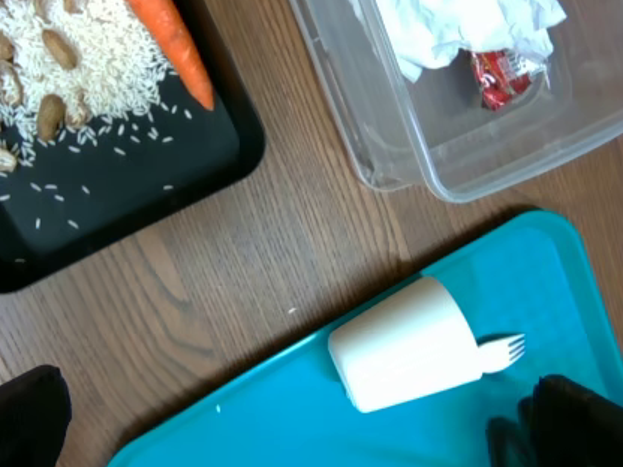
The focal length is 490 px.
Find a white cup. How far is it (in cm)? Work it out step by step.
Location: (405, 352)
Opposite edges: (340, 376), (466, 321)
Span in pixels = sqrt((466 - 340)**2 + (376 - 321)**2) = 137 px
Physical span ~ 9.2 cm
Depth = focal length * physical span / span in pixels = 490 * 9.2 / 137 = 32.9 cm
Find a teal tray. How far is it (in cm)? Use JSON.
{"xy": [274, 434], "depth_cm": 36.0}
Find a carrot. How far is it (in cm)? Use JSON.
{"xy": [155, 5], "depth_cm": 28.0}
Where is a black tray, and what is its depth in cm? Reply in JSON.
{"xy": [2, 252], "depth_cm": 29.8}
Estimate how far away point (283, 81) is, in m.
0.334
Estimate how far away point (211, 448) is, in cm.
34.9
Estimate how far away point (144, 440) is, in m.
0.331
